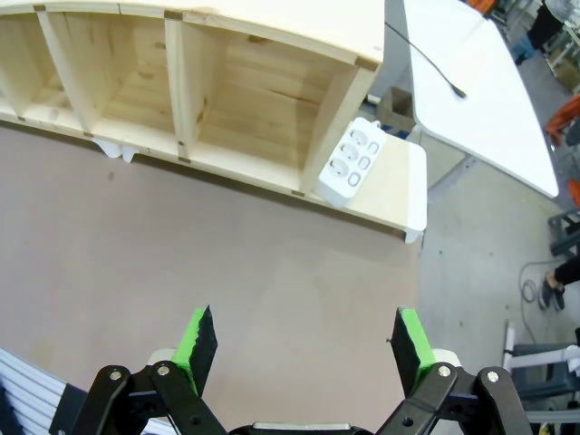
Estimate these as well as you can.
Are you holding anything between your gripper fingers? No, nothing
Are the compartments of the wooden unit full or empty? The visible wooden compartments are empty.
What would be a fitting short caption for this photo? Open gripper facing a wooden shelf unit
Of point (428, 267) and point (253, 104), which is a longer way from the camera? point (428, 267)
